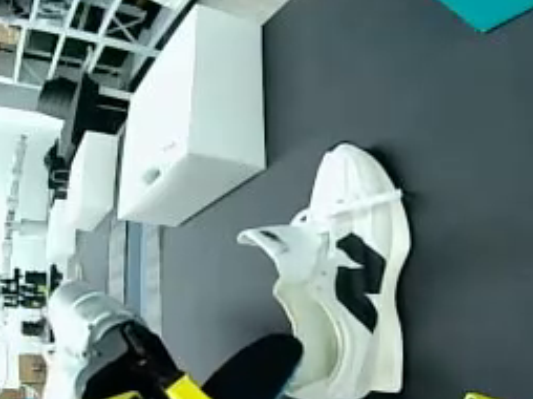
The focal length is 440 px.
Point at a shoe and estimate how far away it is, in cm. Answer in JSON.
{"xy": [340, 255], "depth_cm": 43.8}
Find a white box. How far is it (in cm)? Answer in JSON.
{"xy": [196, 112], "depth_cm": 63.3}
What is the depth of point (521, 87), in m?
0.368
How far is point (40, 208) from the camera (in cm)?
410.5
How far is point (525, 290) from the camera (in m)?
0.354
